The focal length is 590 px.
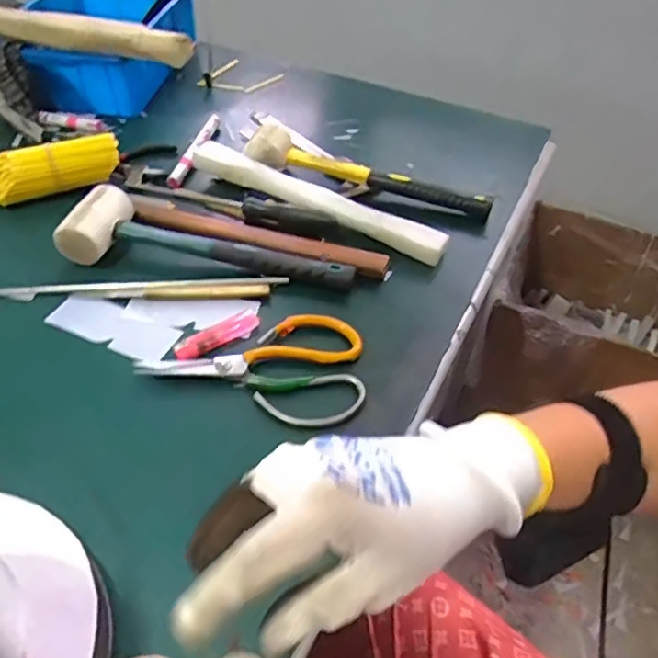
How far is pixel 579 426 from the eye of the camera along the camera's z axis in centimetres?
30.6

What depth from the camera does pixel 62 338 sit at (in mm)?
514

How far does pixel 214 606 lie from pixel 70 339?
1.153 ft

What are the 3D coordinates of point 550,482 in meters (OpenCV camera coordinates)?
(0.104, 0.072, 0.275)

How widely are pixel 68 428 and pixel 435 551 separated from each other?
0.32 metres

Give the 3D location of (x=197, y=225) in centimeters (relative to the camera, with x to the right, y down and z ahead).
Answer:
(-13.7, -10.7, 60.9)

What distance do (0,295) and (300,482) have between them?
435mm

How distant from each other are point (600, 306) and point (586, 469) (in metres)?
1.21

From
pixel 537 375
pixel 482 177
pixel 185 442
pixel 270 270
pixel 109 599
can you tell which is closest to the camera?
pixel 109 599

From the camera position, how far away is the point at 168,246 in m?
0.58

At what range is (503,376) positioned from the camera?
3.317 feet

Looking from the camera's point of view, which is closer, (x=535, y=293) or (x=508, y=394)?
(x=508, y=394)

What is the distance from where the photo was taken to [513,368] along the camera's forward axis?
1.00 metres

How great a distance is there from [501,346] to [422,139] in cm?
38.9

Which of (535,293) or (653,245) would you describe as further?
(535,293)

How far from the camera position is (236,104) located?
836mm

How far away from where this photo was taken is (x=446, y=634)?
21.58 inches

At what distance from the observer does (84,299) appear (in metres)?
0.55

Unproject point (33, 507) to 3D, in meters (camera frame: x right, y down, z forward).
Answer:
(-0.196, 0.118, 0.388)

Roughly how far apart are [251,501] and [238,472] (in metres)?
0.20

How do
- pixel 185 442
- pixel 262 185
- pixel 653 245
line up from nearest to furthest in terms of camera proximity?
pixel 185 442
pixel 262 185
pixel 653 245

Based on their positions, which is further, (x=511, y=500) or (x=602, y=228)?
(x=602, y=228)

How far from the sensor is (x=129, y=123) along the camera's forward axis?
0.78 metres
